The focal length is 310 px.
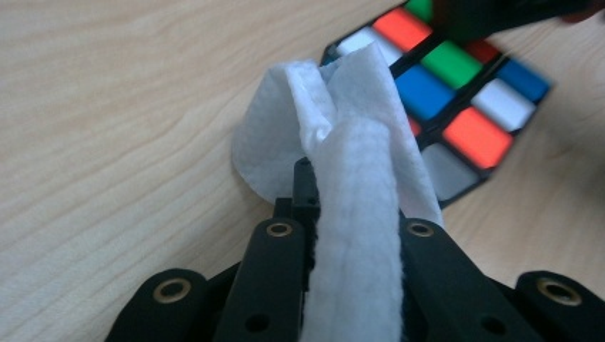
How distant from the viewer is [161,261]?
10.3 centimetres

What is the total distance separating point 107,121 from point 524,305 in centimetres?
14.3

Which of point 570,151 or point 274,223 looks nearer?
point 274,223

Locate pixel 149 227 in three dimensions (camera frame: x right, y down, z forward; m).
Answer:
(-0.053, 0.019, 0.107)

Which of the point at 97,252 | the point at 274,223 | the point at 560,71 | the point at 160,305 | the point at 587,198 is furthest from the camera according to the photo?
the point at 560,71

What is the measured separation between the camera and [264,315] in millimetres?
51

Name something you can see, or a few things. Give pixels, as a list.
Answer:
- white wipe [343, 185]

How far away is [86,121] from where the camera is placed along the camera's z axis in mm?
120

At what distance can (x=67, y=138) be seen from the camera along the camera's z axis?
11.6 centimetres

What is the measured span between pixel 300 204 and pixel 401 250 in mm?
26

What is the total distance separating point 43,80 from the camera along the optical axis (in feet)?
0.41

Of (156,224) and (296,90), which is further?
(156,224)

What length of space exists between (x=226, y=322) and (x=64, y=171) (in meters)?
0.10

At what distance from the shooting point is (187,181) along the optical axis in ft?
0.39

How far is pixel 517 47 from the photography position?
8.32 inches

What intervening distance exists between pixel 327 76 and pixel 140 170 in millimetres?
80

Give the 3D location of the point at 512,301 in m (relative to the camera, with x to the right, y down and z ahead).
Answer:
(0.043, 0.027, 0.063)

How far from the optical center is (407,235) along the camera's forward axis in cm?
7.1
